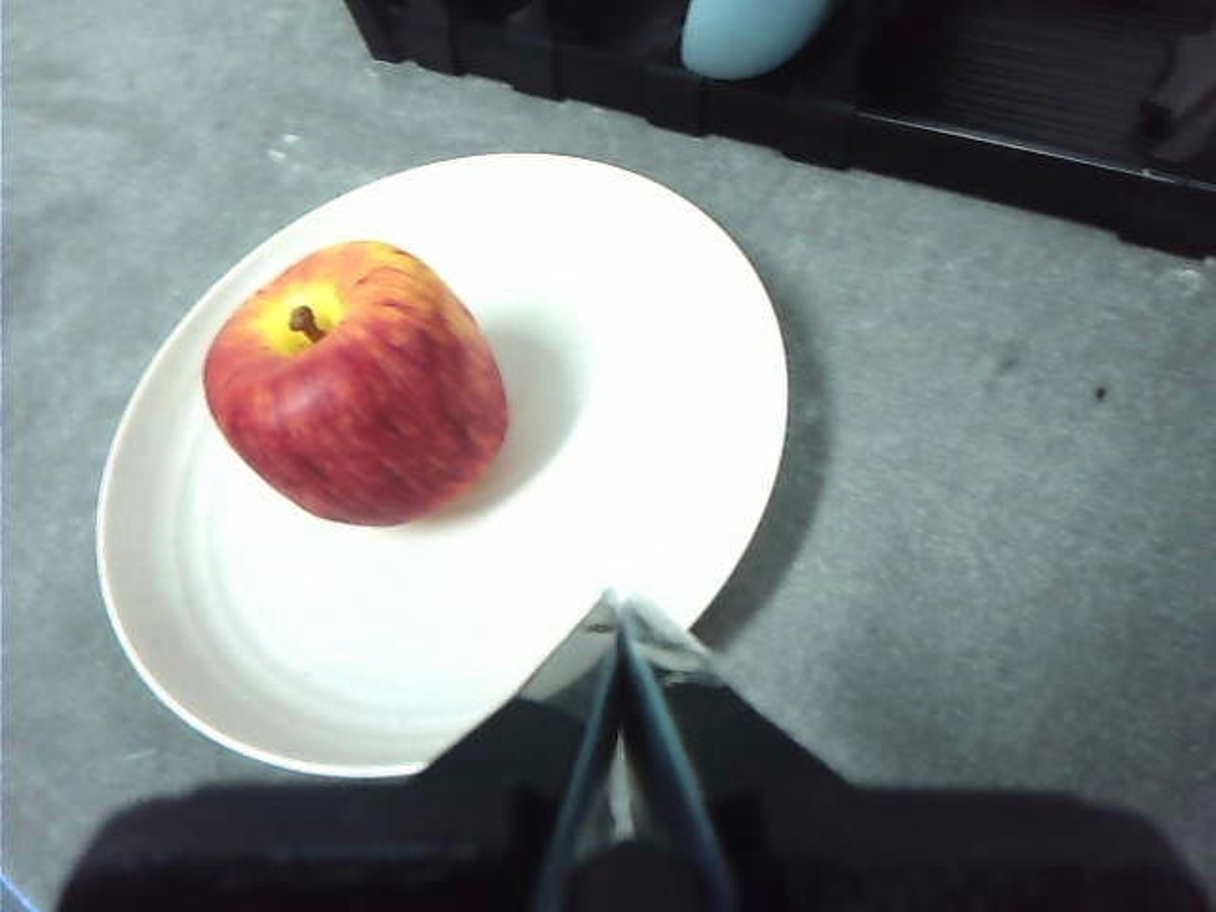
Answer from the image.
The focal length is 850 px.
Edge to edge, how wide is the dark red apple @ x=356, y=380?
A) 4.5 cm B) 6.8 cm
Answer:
B) 6.8 cm
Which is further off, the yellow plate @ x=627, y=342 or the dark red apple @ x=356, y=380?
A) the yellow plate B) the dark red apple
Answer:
A) the yellow plate
